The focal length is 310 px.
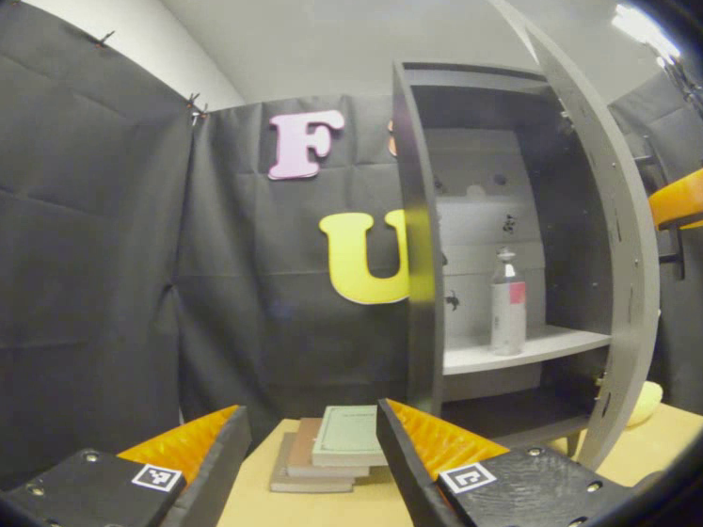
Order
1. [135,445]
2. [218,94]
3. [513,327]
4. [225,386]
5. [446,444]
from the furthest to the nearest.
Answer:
[218,94], [225,386], [135,445], [513,327], [446,444]

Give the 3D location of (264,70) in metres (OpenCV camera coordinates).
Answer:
(-0.847, -2.371, 2.509)

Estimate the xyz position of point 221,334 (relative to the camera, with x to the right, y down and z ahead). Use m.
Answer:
(-0.470, 0.303, 1.005)

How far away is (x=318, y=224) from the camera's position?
107.0 centimetres

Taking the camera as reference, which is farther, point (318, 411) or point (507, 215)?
point (318, 411)

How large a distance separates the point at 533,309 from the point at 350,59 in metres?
2.976

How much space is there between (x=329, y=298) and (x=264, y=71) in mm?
3038

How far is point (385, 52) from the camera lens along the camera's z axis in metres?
2.218

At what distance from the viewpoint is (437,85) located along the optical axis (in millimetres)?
559

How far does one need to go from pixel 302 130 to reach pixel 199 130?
1.714 feet

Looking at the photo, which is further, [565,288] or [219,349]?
[219,349]

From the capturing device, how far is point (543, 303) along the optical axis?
2.455 ft

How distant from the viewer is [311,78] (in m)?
2.693

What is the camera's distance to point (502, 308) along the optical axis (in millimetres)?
513

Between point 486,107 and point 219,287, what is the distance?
43.10 inches

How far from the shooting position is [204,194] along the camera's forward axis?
1101 mm

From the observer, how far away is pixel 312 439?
68.1cm

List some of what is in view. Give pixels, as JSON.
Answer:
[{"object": "door", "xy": [615, 225]}, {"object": "dark cabinet", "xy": [413, 225]}, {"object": "clear bottle", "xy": [507, 305]}]
